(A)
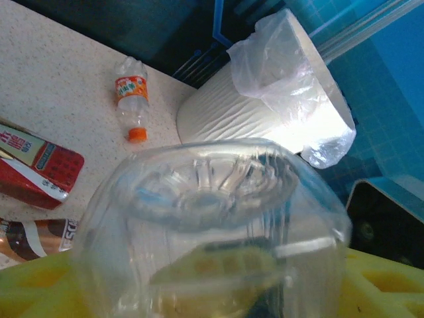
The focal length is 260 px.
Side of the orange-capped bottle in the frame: left.
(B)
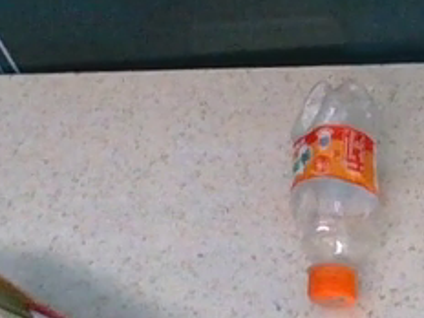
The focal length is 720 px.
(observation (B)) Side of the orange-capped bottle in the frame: right.
